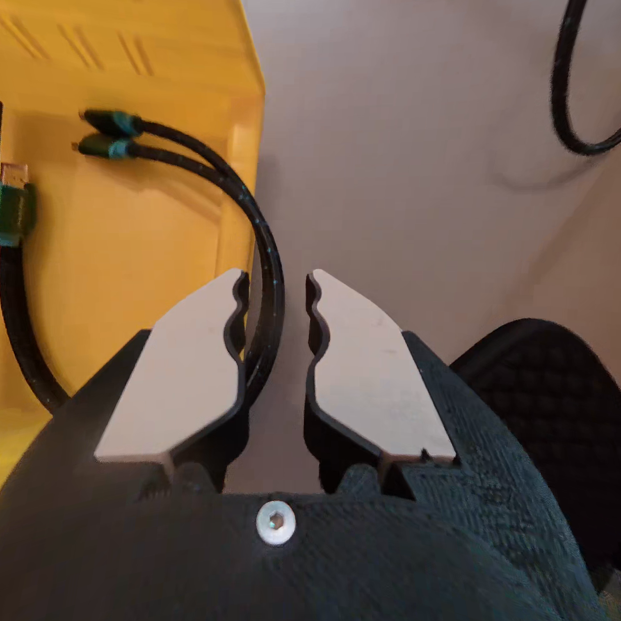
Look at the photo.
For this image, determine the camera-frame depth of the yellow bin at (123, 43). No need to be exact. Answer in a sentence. The yellow bin at (123, 43) appears at a camera distance of 13 cm.
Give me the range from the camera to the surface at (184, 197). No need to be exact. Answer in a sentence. The surface at (184, 197) lies at roughly 20 cm from the camera.
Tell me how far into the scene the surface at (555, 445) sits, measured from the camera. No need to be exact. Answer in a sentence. Measured from the camera, the surface at (555, 445) is 25 cm away.
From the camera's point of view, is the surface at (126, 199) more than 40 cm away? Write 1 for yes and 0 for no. 0
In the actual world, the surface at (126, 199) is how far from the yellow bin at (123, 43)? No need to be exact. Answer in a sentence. The surface at (126, 199) and the yellow bin at (123, 43) are 9 cm apart.
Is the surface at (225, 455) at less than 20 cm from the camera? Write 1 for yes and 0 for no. 1
